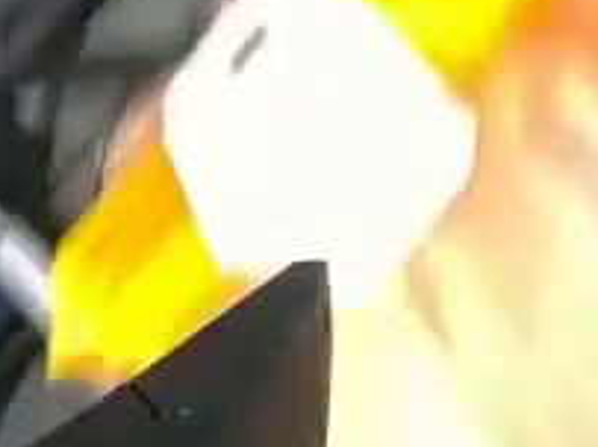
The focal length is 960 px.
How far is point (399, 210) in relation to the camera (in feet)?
1.648

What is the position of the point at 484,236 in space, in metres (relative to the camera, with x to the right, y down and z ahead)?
(0.097, 0.007, 0.487)

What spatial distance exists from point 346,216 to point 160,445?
1.439 feet

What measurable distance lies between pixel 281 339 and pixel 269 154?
46.1 centimetres

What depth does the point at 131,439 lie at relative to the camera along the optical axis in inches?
2.67

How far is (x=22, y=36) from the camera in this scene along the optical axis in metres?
1.062

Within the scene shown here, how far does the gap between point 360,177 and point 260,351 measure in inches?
15.85

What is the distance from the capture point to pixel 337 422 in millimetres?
508

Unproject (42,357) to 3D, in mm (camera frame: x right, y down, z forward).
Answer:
(-203, 106, 821)

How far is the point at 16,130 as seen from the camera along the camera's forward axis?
0.729m

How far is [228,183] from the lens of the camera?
551mm

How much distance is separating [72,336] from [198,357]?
602 mm

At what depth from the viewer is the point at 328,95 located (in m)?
0.607

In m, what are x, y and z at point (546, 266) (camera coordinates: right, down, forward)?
(0.118, 0.020, 0.447)

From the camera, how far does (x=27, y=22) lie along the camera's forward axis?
106.1cm

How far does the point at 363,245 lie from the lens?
52.6 centimetres
